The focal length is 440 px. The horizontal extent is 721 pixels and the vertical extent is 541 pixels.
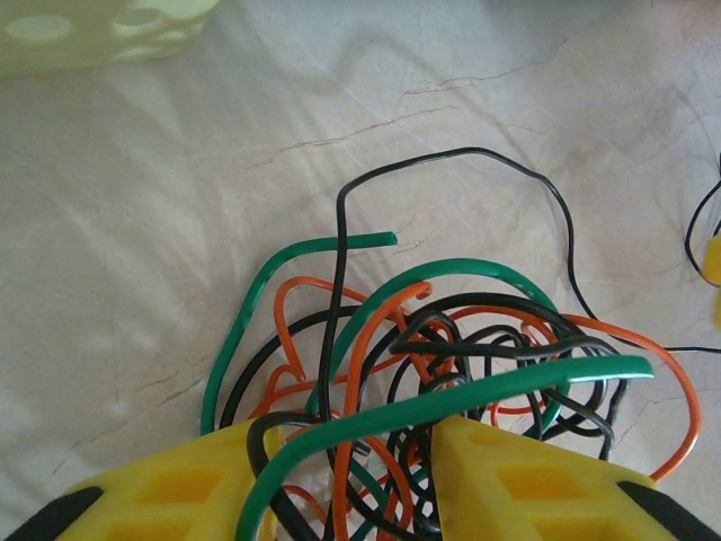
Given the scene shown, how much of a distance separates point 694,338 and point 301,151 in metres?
0.234

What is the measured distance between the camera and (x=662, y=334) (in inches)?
8.35

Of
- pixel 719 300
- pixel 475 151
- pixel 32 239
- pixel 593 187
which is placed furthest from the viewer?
pixel 719 300

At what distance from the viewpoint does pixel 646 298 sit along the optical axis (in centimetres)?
20.4

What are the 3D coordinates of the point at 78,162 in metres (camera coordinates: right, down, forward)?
(-0.056, -0.022, 0.089)

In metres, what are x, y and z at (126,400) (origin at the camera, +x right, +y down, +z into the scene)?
(-0.048, 0.027, 0.093)

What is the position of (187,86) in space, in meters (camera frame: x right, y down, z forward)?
(-0.038, -0.042, 0.099)

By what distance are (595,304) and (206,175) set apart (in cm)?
16.1

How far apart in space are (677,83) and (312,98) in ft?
0.683

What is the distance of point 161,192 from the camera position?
0.097 m

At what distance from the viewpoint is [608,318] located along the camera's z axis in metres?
0.188

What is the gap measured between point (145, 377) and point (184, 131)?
55 millimetres

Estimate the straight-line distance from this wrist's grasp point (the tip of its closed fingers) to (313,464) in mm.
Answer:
30

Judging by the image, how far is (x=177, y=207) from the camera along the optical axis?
0.098 meters

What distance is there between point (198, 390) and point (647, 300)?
0.201 m

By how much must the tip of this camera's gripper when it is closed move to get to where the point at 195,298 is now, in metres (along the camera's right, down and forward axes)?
(-0.037, -0.029, 0.008)

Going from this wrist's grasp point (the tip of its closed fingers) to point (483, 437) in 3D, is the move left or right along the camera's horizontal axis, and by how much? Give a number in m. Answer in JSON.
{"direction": "right", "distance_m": 0.022}

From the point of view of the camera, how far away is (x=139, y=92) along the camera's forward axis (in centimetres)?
9.4

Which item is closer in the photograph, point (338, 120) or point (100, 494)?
point (100, 494)

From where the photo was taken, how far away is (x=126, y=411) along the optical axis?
0.306ft

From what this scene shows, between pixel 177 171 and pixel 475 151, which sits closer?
pixel 177 171

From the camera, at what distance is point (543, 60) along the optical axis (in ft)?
0.541

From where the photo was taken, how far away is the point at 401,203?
5.13 inches

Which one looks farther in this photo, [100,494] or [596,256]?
[596,256]

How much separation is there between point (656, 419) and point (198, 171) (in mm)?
229

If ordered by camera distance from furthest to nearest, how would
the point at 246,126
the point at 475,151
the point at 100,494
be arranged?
1. the point at 475,151
2. the point at 246,126
3. the point at 100,494

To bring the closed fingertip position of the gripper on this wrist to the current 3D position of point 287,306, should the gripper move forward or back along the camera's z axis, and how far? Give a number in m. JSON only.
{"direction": "forward", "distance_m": 0.019}
